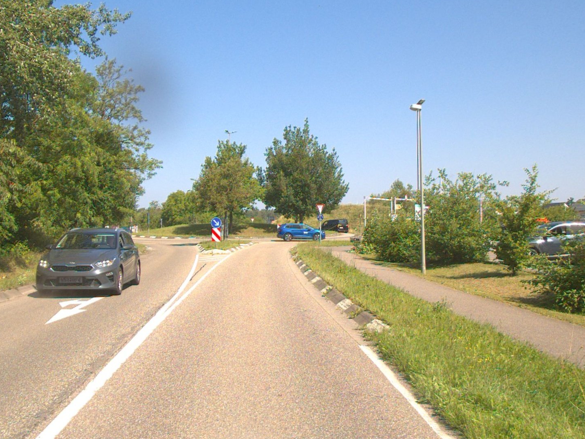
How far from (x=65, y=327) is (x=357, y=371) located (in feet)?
16.0

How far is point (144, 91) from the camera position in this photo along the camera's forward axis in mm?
46433

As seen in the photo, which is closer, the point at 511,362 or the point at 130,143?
the point at 511,362

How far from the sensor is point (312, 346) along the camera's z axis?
332 inches

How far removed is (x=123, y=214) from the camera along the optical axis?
44.7 meters

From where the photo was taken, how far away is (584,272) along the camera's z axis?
1449cm

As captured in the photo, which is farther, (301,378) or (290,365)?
(290,365)

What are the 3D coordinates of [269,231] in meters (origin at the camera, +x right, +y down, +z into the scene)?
(-2.53, 1.21, 70.68)

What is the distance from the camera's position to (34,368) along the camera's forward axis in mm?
6959

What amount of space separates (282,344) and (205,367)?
5.46 feet

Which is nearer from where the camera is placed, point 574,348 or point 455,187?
point 574,348

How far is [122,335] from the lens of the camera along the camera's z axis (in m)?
9.08

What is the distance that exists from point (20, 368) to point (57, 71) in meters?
14.4

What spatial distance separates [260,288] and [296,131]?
58.8 metres

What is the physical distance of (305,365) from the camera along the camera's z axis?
286 inches

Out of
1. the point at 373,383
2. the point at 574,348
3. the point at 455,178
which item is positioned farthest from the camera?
the point at 455,178

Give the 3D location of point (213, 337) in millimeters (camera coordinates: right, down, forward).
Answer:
(-1088, 1539, 8950)

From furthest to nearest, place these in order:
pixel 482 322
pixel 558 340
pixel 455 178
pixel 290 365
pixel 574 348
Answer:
pixel 455 178, pixel 482 322, pixel 558 340, pixel 574 348, pixel 290 365

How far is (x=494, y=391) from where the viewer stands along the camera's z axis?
5691 mm

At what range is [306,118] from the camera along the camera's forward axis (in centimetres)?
7332

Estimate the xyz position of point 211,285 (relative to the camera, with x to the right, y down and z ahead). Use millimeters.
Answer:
(-2132, 1643, 17193)

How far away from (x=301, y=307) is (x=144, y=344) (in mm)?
4698

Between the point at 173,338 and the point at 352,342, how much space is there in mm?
2424
